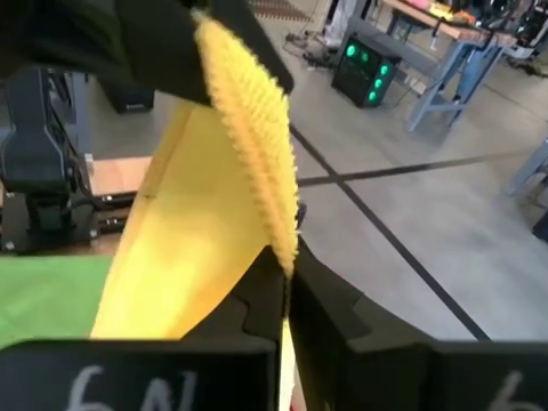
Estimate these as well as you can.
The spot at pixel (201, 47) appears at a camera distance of 0.09 m.
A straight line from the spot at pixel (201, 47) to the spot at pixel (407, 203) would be 2.86 m long.
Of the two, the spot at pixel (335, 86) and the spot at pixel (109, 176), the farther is the spot at pixel (335, 86).
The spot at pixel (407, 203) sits 2.78 m from the camera.
